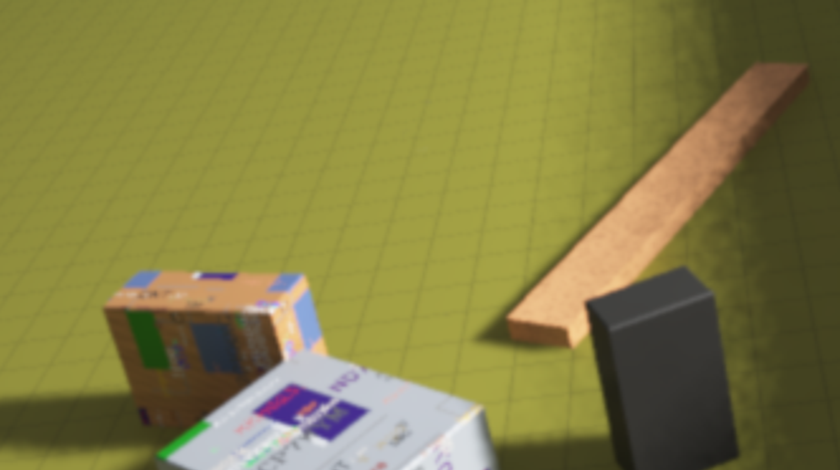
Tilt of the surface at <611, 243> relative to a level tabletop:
0 deg
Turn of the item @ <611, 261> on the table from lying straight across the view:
56 deg
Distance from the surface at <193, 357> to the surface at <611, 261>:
19 centimeters
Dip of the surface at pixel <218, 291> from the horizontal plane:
0 deg
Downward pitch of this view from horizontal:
27 deg
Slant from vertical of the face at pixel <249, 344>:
0 deg
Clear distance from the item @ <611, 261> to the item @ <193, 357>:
8 centimeters
